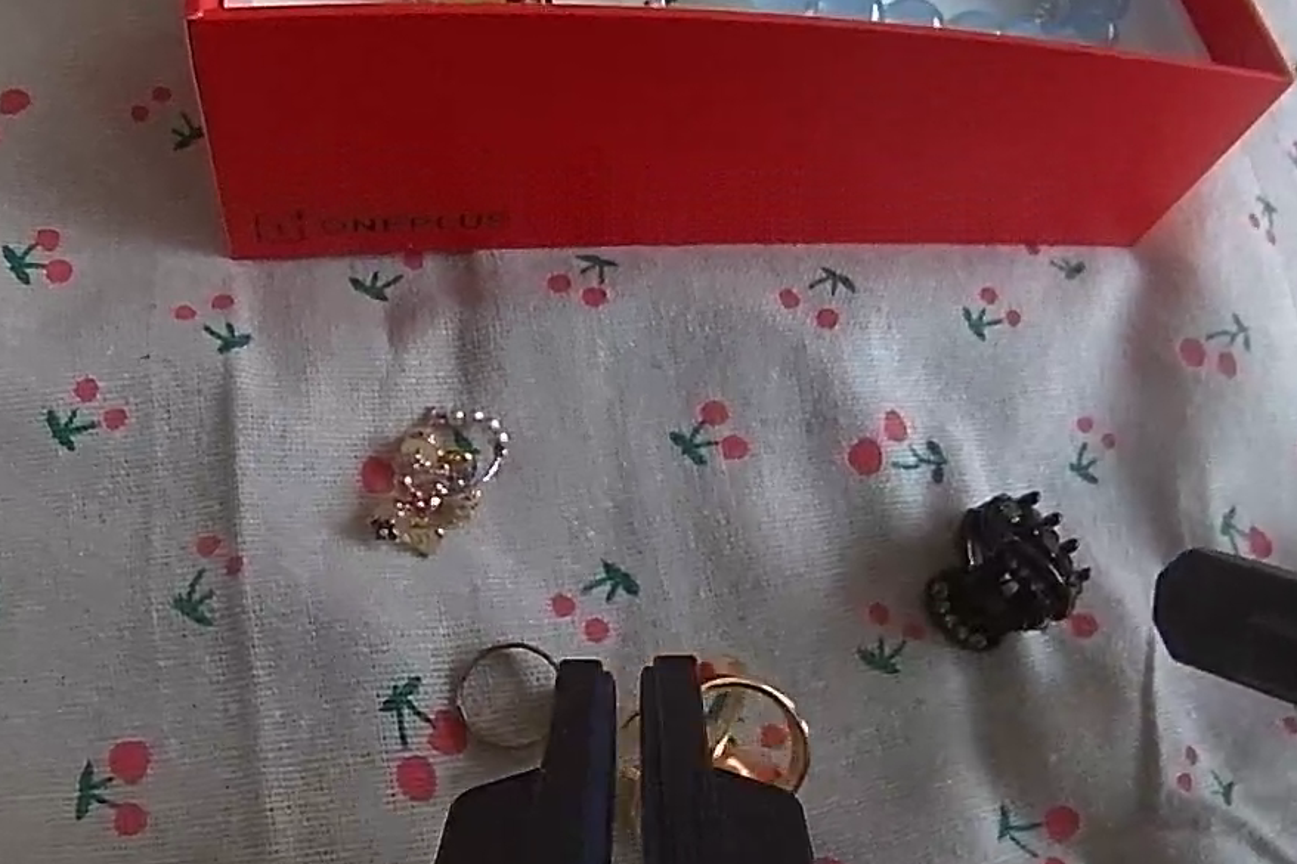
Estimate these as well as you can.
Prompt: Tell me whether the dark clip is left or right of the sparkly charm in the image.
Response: right

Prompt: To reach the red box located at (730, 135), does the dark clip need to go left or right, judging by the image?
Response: left

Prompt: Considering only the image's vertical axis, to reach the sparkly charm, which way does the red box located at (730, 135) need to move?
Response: down

